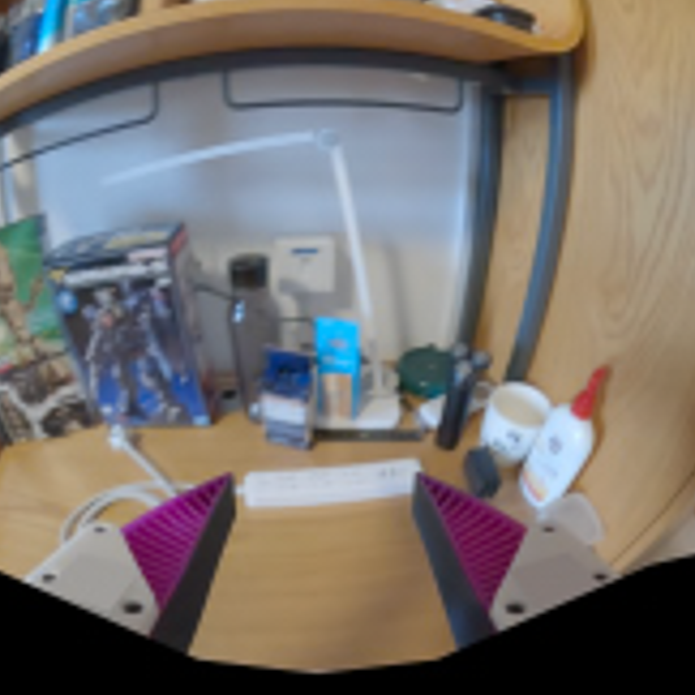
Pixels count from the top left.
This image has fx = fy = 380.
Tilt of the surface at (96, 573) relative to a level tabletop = 30 deg
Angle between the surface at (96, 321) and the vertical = 3 deg
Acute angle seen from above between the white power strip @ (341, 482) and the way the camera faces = 82 deg
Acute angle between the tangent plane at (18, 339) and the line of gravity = 6 deg
